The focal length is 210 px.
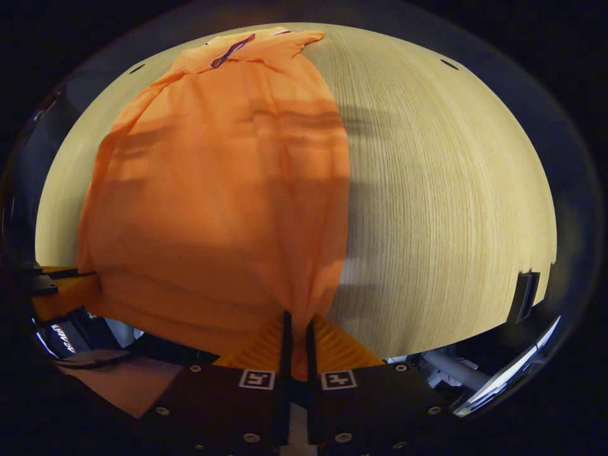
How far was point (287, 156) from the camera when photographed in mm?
140

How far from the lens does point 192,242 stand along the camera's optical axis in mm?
128

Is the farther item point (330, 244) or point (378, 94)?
point (378, 94)

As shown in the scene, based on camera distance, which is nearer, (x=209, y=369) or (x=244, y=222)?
(x=209, y=369)

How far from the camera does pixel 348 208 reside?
139mm

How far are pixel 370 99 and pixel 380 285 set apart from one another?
19.3 centimetres

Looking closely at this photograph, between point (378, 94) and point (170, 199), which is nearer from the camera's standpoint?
point (170, 199)

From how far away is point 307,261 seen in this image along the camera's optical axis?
0.421 ft

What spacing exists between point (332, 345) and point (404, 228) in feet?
0.33

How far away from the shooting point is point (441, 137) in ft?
0.50

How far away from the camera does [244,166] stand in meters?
0.14

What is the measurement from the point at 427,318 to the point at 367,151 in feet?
0.53

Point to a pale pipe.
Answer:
(452, 370)

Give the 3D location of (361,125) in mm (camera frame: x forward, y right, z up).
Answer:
(150, 50, 101)

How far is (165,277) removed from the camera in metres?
0.12

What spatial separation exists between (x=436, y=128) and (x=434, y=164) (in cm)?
5.8

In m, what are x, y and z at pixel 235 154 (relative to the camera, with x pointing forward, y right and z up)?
(0.139, -0.051, 0.064)

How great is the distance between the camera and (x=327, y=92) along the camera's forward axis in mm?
152
